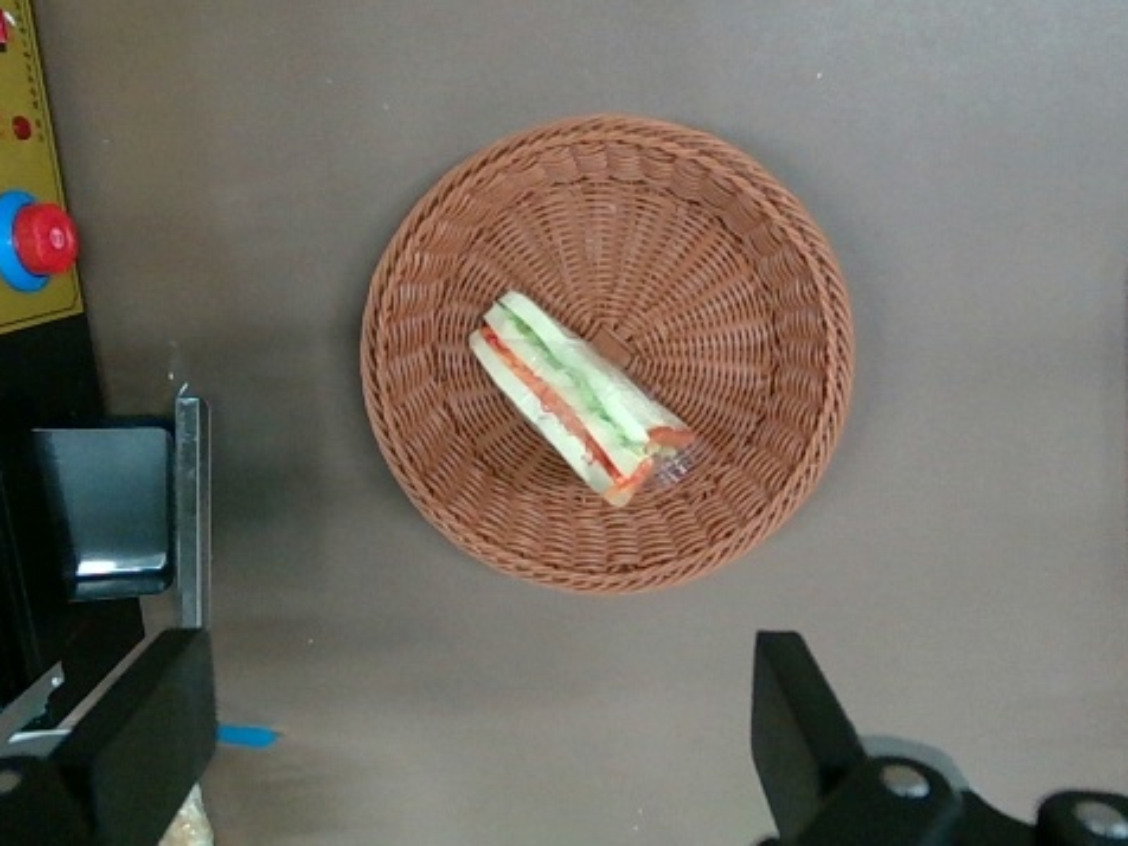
Since the sandwich won't move, the reddish-brown wicker basket at pixel [764, 223] must go to the left in the image to meet it.
the on-screen vertical direction for getting the reddish-brown wicker basket at pixel [764, 223] to the sandwich is down
